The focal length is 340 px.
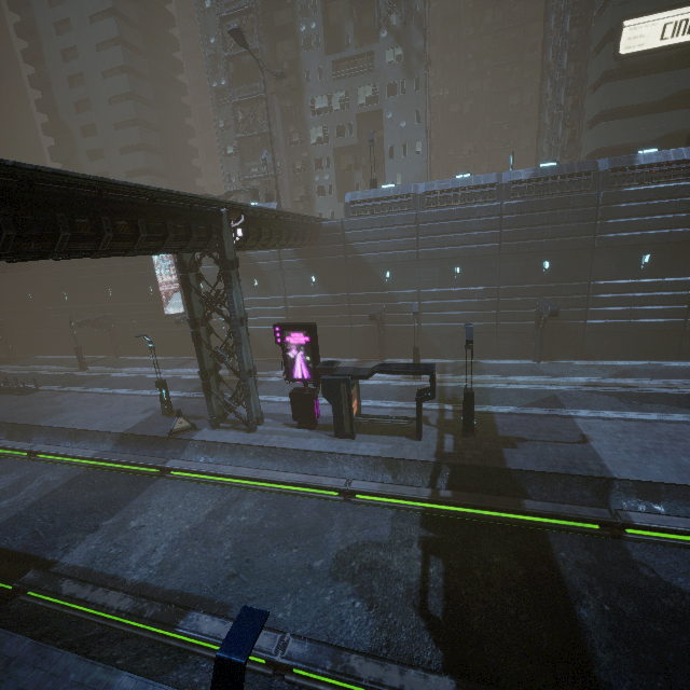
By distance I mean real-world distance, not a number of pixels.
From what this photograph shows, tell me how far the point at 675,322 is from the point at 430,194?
761 inches

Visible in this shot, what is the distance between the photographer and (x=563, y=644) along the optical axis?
9.32 m

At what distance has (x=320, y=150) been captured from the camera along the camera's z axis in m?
40.6

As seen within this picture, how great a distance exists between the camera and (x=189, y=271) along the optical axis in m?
18.8

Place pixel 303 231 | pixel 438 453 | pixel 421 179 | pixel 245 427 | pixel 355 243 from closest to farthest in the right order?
pixel 438 453
pixel 245 427
pixel 303 231
pixel 355 243
pixel 421 179

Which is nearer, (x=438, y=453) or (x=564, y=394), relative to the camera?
(x=438, y=453)

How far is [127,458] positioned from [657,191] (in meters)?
35.9

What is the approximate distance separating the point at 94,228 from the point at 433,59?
2588 inches

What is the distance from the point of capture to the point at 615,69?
29891mm

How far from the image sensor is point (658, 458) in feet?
48.1

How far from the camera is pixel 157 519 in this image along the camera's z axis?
15.2 m

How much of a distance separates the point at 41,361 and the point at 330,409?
1522 inches

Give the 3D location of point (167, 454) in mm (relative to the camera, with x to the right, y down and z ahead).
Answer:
(-10080, 6220, 19609)

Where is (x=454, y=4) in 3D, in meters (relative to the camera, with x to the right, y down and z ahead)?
(16.79, -52.19, 52.94)

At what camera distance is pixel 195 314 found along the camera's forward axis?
18859mm

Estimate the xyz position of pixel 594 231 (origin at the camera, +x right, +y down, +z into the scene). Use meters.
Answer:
(17.20, -7.84, 23.78)

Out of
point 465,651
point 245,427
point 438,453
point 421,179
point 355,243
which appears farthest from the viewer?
point 421,179

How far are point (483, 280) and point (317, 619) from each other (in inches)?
944

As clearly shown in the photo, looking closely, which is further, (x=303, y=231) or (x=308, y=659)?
(x=303, y=231)

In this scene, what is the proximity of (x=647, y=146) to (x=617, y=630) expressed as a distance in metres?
39.6

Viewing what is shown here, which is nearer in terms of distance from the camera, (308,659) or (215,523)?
(308,659)

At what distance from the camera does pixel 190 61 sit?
72.0 m

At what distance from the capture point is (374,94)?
3762 centimetres
